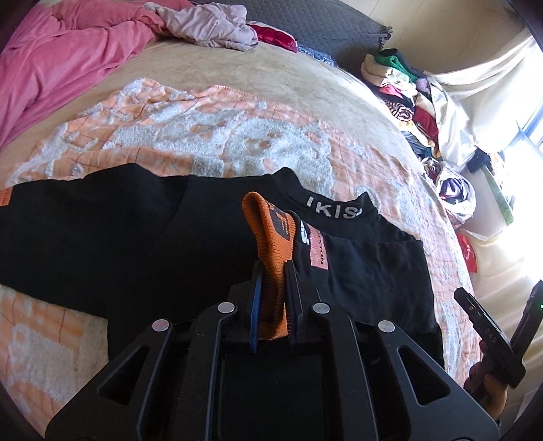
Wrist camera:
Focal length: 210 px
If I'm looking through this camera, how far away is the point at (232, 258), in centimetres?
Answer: roughly 18.0cm
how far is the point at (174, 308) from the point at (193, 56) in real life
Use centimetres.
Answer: roughly 73.7cm
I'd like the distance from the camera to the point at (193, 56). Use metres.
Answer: roughly 0.508m
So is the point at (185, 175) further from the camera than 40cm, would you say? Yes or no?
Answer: no
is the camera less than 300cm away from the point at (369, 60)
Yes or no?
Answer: yes
